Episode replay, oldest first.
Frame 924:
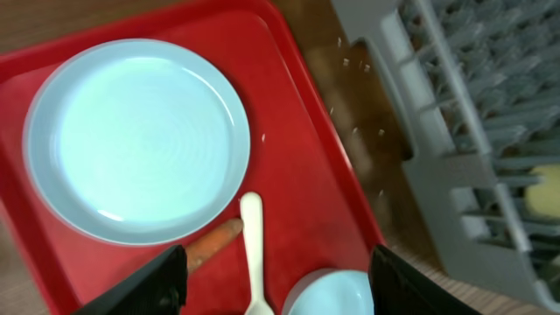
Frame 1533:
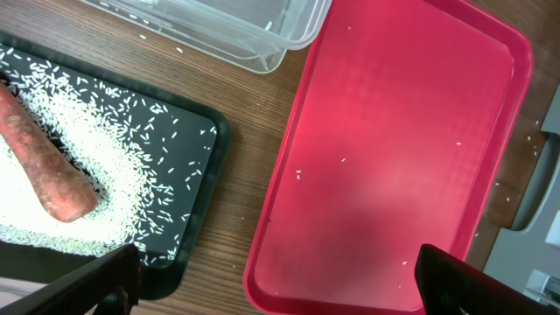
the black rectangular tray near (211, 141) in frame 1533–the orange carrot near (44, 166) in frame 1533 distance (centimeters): 13.9
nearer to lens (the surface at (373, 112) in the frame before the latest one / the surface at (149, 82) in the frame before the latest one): surface at (149, 82) in the frame before the latest one
